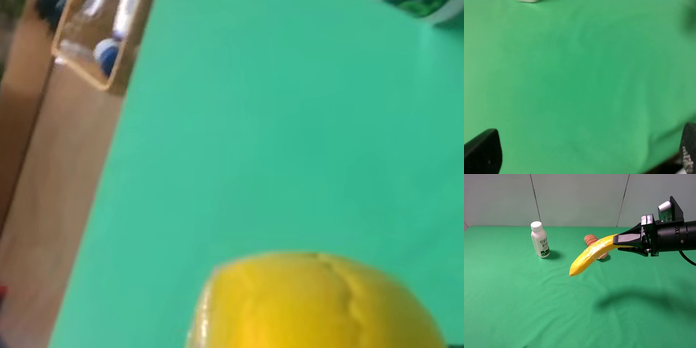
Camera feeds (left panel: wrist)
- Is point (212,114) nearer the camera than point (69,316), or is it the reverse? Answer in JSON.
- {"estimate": "point (212,114)"}
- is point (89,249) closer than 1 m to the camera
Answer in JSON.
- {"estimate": true}
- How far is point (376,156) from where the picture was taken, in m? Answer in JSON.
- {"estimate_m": 0.442}
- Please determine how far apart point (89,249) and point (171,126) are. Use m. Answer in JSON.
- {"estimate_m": 0.149}
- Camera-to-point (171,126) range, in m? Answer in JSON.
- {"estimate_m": 0.683}
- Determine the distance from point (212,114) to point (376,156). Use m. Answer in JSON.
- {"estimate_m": 0.207}
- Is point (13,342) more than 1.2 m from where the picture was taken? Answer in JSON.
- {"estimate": true}
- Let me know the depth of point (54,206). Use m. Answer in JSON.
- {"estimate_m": 3.034}
